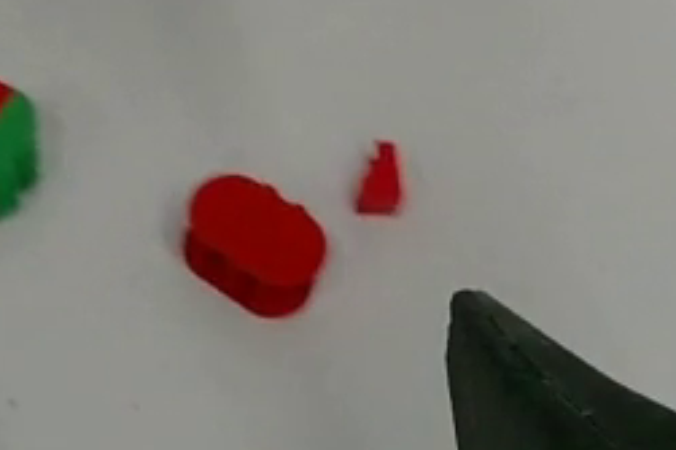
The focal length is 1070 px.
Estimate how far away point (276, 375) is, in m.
0.442
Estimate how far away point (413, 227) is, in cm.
48.9
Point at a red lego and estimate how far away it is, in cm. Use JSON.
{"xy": [254, 243], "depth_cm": 43.9}
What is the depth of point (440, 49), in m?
0.550
